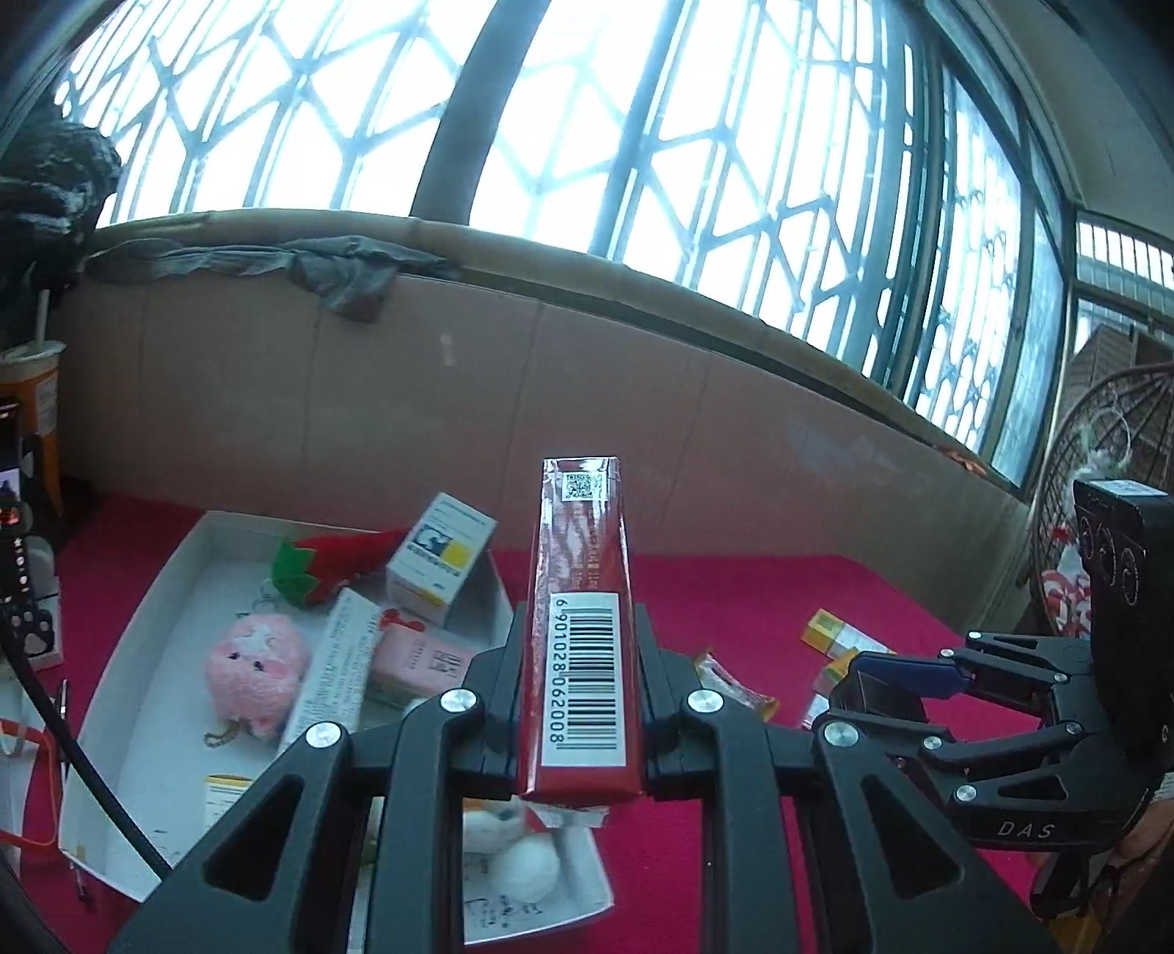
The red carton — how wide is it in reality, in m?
approx. 0.02 m
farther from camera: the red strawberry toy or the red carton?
the red strawberry toy
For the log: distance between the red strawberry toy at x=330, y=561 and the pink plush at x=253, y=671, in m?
approx. 0.12 m
